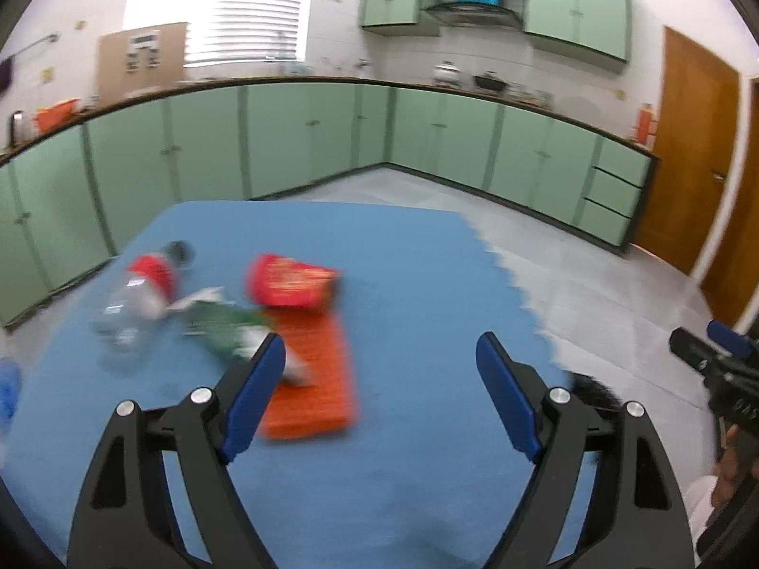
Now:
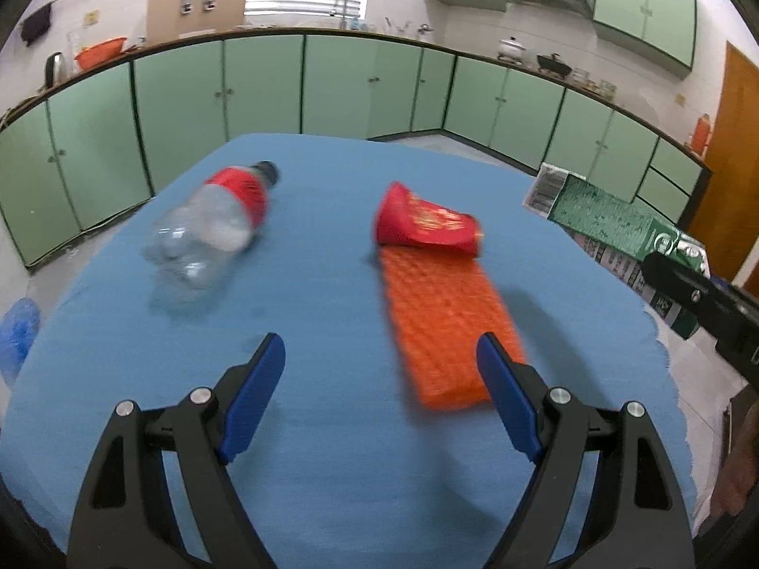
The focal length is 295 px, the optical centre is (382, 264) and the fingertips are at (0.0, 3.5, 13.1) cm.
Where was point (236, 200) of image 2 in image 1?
[153, 281]
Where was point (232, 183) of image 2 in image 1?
[148, 269]
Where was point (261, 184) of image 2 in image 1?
[171, 267]
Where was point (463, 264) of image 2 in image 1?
[320, 320]
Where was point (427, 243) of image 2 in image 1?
[282, 306]
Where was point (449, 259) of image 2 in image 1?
[308, 316]
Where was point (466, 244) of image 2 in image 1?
[303, 306]
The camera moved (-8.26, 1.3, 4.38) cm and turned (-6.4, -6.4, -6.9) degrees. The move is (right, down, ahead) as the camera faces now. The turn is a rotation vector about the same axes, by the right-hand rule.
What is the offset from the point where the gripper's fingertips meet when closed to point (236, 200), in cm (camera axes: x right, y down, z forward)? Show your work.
Match in image 1: (153, 281)
Lens distortion: too large to triangulate
Estimated depth ≈ 17.9 cm
Right of the camera ≈ -9.9 cm
Down from the camera ≈ -4.4 cm
Offset = (right, down, depth) - fingertips = (-9.9, -4.4, 17.9) - (0.0, 3.5, 13.1) = (-9.9, -7.9, 4.8) cm
Between the fingers? no
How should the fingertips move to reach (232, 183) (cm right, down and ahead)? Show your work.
Match in image 1: (148, 269)
Lens distortion: too large to triangulate
Estimated depth ≈ 18.4 cm
Right of the camera ≈ -10.6 cm
Down from the camera ≈ -5.7 cm
Offset = (right, down, depth) - fingertips = (-10.6, -5.7, 18.4) - (0.0, 3.5, 13.1) = (-10.6, -9.2, 5.3) cm
Between the fingers? no
